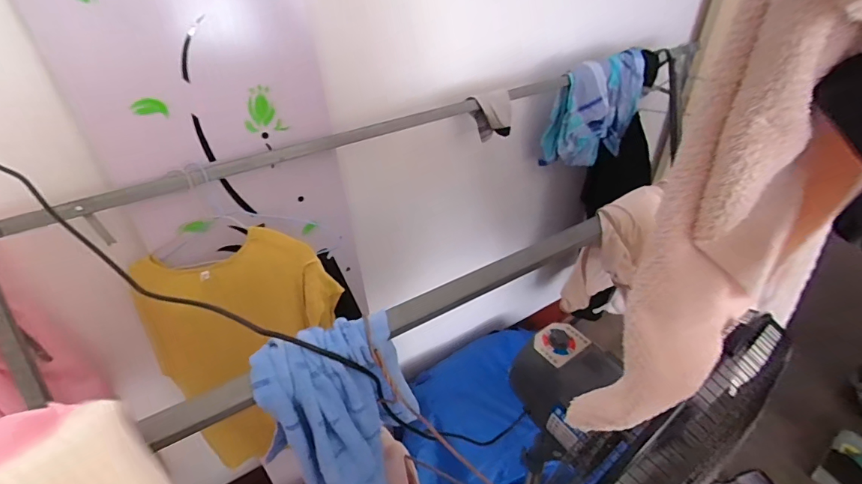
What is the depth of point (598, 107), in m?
1.149
